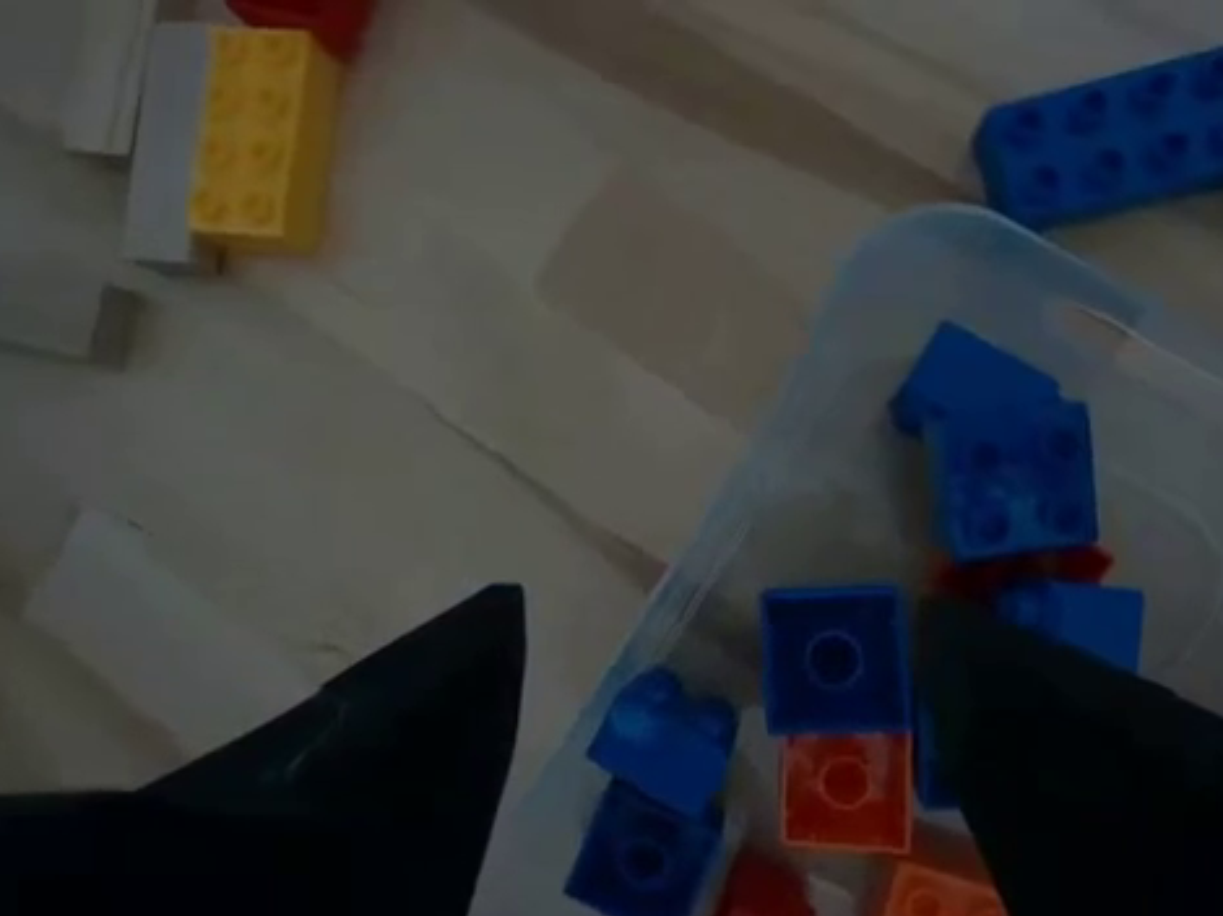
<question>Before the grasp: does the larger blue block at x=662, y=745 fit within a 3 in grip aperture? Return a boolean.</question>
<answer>true</answer>
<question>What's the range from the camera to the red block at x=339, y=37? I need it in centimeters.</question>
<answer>About 25.9 cm from the camera.</answer>
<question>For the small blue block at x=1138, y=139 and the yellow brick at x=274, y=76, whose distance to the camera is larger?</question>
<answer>The farther one is the yellow brick.</answer>
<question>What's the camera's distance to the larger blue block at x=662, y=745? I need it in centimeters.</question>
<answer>Somewhere near 20.7 cm.</answer>
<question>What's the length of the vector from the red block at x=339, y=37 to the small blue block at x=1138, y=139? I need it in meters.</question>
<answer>0.231 m or so.</answer>
